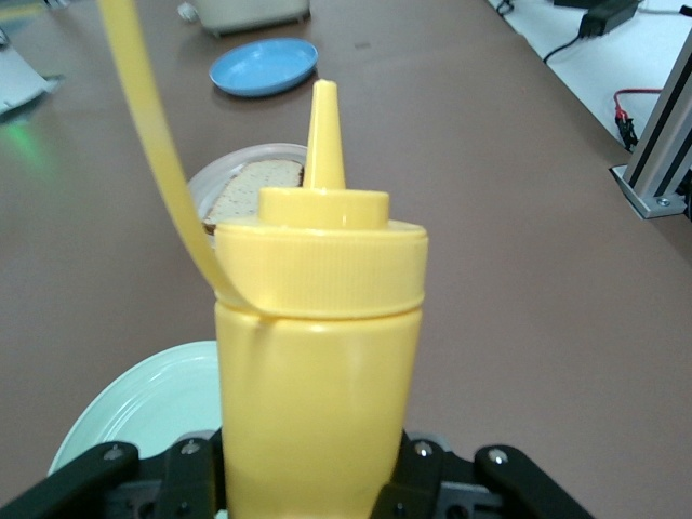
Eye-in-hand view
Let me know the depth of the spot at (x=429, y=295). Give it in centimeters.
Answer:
40.8
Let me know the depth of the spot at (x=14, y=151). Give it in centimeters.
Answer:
70.4
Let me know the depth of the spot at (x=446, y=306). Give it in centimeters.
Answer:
39.7
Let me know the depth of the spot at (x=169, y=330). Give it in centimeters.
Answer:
41.9
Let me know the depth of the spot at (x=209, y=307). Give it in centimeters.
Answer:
43.2
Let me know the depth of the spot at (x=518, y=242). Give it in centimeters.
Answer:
43.8
